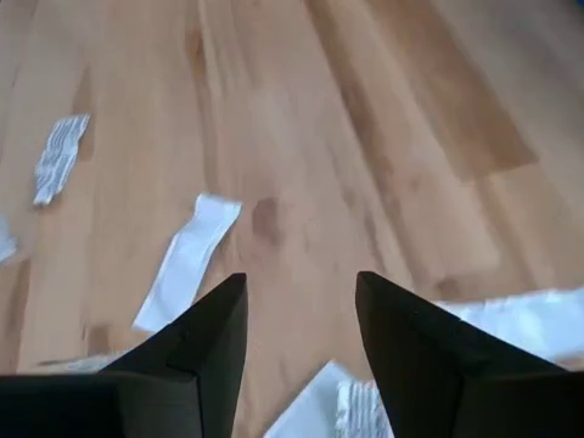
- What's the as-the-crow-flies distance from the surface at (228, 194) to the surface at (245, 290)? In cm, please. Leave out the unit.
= 16
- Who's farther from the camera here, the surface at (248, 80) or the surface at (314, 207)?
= surface at (248, 80)
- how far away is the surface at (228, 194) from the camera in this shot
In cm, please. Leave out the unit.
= 24
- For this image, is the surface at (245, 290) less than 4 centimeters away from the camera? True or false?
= false
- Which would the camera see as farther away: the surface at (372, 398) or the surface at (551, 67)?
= surface at (551, 67)
